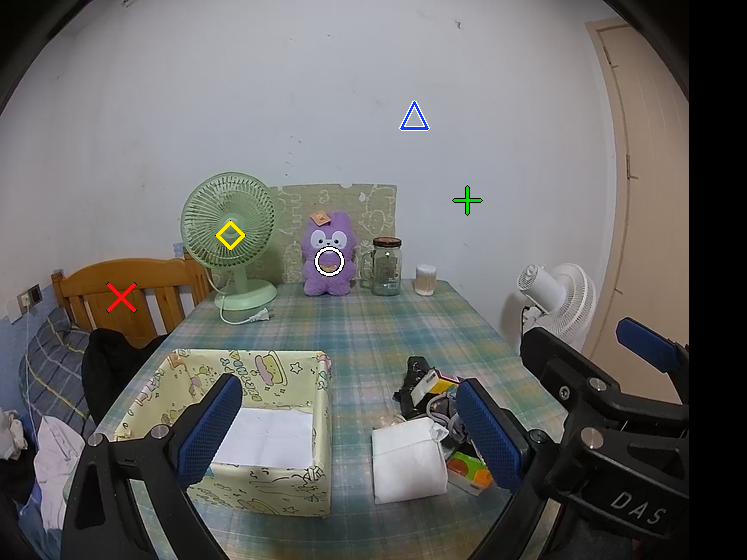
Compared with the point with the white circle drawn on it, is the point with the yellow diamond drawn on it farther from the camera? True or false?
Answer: false
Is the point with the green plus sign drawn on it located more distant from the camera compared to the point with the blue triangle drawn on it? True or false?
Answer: true
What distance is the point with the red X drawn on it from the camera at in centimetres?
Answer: 71.8
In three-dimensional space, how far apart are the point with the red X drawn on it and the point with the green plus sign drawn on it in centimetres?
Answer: 123.3
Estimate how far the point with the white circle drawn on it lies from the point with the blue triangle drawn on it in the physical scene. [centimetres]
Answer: 49.0
